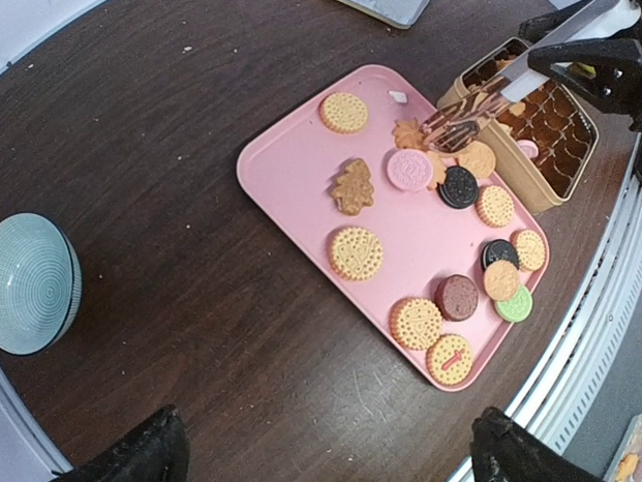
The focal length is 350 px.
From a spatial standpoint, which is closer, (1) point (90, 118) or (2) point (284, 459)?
(2) point (284, 459)

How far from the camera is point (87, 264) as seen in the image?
10.45 inches

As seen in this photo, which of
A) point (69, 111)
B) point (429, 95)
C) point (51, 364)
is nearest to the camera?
point (51, 364)

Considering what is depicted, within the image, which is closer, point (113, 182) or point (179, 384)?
point (179, 384)

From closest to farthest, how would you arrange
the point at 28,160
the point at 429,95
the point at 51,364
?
the point at 51,364 < the point at 28,160 < the point at 429,95

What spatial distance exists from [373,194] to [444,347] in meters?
0.158

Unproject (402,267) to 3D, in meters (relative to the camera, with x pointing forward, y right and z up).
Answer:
(0.316, 0.075, -0.024)

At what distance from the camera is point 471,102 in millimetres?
270

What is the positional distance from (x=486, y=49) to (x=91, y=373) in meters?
0.627

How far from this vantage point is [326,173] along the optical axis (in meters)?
0.323

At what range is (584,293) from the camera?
0.361m

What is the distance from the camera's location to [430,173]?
1.065 ft

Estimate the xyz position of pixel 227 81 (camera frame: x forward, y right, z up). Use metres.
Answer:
(0.332, -0.098, 0.168)

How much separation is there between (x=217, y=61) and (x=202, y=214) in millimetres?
177

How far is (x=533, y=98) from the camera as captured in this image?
356mm

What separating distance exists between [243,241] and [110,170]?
152 millimetres

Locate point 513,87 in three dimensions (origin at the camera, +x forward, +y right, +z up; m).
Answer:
(0.224, 0.148, 0.120)

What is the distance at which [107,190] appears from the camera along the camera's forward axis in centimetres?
28.3

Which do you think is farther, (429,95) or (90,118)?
(429,95)

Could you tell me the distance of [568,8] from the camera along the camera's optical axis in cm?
16.9

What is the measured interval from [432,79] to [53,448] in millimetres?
575

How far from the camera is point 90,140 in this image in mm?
290

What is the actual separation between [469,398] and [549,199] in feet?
0.744
